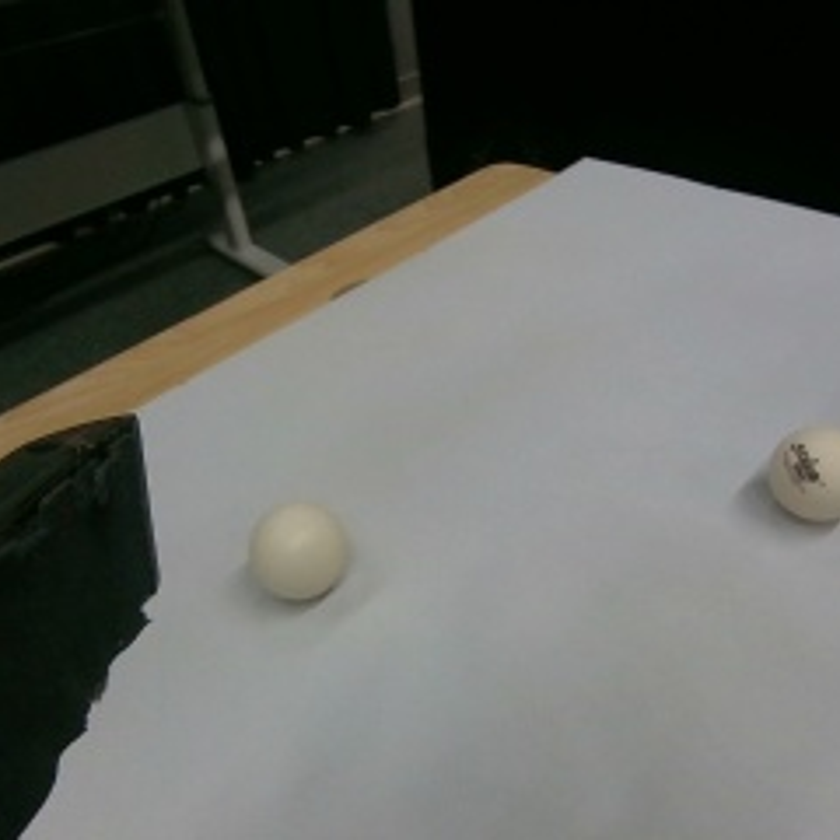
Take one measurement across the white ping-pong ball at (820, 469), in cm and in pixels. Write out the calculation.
Real span ≈ 3.7 cm
Edges: (820, 428), (820, 519)
Span in pixels = 519 - 428 = 91 px
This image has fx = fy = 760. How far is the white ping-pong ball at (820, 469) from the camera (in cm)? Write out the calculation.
Depth = focal length · real span / span in pixels = 760 · 3.7 / 91 = 30.9 cm
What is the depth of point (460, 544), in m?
0.333
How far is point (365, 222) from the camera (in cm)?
205.4
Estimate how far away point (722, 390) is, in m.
0.401
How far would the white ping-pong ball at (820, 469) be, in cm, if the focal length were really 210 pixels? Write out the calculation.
Depth = focal length · real span / span in pixels = 210 · 3.7 / 91 = 8.5 cm
